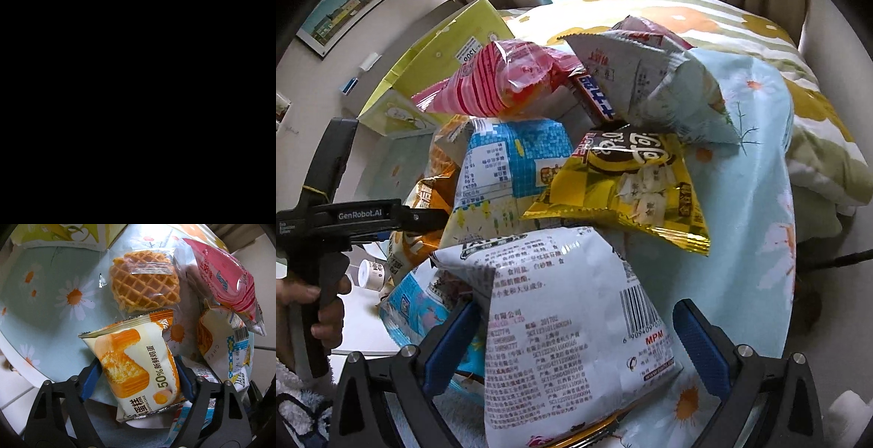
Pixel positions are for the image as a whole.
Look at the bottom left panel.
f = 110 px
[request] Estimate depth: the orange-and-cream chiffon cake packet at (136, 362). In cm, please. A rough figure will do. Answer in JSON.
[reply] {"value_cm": 9}
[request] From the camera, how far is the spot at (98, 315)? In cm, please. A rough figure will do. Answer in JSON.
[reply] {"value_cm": 12}
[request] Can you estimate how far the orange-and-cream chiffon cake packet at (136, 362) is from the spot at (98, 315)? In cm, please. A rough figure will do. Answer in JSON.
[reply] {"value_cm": 7}
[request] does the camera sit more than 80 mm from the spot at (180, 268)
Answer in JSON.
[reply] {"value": true}
